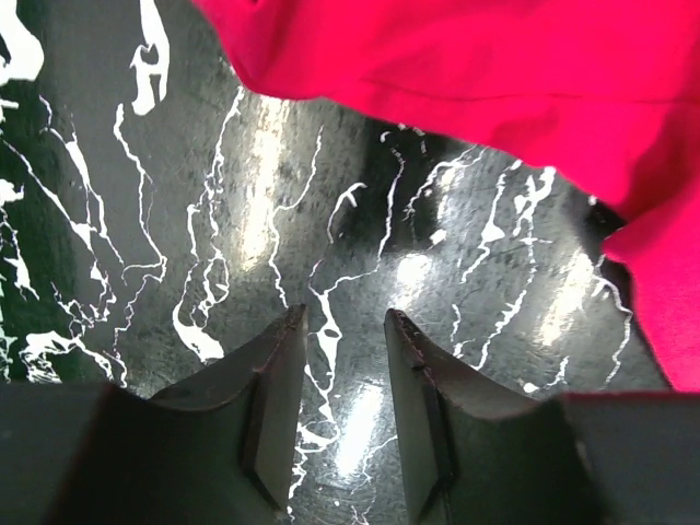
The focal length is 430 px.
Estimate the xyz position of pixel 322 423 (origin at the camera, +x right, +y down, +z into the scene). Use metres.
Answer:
(-0.015, 0.082, 0.220)

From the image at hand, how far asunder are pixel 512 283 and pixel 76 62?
0.186m

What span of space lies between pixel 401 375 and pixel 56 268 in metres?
0.168

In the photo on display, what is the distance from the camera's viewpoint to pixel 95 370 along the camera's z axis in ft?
0.711

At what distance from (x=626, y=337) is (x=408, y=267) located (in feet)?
0.330

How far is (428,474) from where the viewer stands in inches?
3.11

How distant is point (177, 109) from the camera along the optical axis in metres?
0.156

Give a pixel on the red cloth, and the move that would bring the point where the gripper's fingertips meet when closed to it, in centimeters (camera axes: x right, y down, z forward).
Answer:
[491, 89], offset (4.8, -7.7, -1.1)

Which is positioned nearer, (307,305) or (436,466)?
(436,466)

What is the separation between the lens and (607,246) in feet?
0.505

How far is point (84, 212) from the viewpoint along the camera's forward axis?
0.584 ft

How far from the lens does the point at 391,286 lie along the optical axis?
7.15 inches

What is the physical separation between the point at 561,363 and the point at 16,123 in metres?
0.248

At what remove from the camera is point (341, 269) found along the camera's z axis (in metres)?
0.180

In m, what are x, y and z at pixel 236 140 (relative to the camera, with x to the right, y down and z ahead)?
(-0.043, -0.047, 0.160)

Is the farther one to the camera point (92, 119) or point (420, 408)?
point (92, 119)

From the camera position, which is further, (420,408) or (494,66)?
(494,66)

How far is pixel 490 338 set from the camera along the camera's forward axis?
0.620 feet
